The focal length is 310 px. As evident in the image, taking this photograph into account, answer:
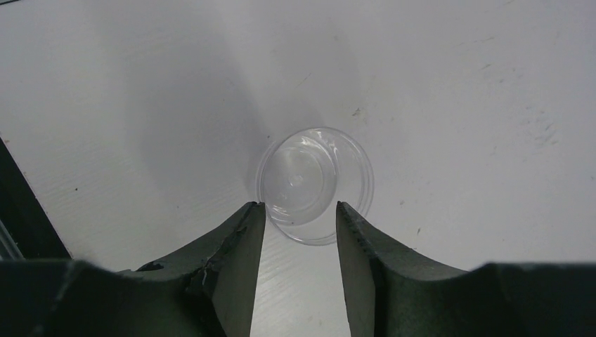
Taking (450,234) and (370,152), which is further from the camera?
(450,234)

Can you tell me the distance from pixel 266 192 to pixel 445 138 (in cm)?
19.3

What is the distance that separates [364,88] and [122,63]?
203 mm

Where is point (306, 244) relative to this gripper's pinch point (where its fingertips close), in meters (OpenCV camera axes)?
(0.005, 0.047, 0.121)

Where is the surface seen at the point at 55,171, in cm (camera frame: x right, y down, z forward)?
(-17.8, 0.0, 21.6)

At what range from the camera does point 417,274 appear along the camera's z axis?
6.3cm

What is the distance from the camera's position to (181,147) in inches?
9.48

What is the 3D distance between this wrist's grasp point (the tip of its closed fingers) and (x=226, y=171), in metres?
0.119

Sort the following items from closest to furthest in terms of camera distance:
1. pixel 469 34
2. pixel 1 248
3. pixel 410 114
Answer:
pixel 1 248 → pixel 410 114 → pixel 469 34

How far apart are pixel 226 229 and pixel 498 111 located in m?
0.346

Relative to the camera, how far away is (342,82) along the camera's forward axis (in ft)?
0.917

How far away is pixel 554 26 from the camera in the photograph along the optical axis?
36.0cm

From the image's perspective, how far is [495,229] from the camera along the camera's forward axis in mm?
334

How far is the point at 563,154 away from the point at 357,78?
28.5 centimetres

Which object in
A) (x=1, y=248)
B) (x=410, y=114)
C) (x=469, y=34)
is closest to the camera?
(x=1, y=248)

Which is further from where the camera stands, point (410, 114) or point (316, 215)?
point (410, 114)

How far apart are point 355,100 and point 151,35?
0.583 ft

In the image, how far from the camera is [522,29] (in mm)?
345

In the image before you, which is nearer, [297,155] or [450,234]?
[297,155]

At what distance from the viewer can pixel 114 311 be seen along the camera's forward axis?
3.9 cm

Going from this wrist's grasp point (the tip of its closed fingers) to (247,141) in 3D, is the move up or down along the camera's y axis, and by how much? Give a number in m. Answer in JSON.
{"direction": "up", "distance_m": 0.043}

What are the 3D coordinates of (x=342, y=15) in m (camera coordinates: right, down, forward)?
(0.037, -0.144, 0.280)

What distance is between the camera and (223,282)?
7.6 cm

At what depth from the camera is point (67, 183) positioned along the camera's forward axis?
0.219 meters

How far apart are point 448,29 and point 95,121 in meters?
0.337

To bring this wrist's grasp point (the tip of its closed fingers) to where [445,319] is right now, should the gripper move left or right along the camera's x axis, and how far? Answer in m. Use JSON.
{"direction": "right", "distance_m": 0.021}

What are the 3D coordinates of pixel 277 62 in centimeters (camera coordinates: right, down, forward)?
(-2.1, -9.4, 26.2)
